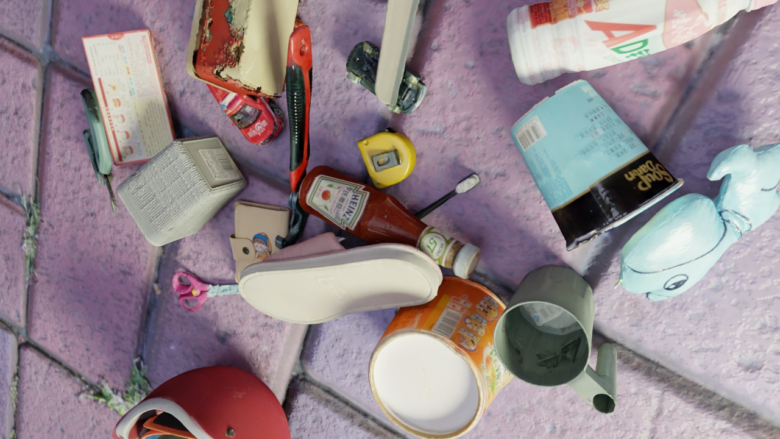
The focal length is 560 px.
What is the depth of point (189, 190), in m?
0.637
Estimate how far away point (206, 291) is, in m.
0.752
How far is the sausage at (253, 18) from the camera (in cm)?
62.3
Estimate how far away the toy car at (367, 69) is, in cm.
57.0
